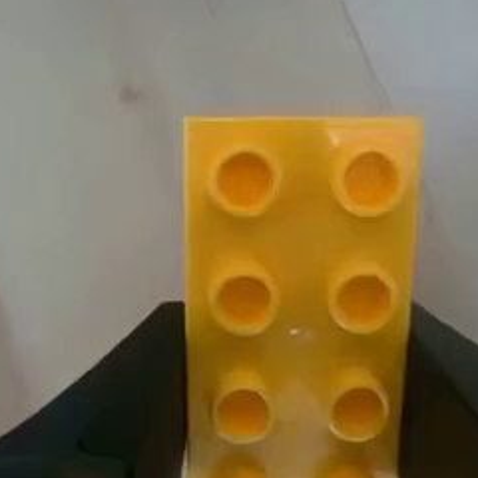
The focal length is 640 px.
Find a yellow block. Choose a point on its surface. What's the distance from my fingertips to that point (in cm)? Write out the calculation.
Where the fingertips would meet: pixel (273, 335), depth ≈ 10.9 cm
Yellow block: pixel (301, 186), depth ≈ 8.5 cm
Ahead = object depth - fingertip depth = 8.5 - 10.9 = -2.4 cm
Right of the fingertips ≈ 0.2 cm
Down from the fingertips ≈ -2.4 cm
Straight-line distance = √(ahead² + right² + down²) = √((-2.4)² + 0.2² + (-2.4)²) = 3.4 cm
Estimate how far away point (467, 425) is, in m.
0.068
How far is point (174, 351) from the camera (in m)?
0.086
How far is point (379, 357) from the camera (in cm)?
8.8
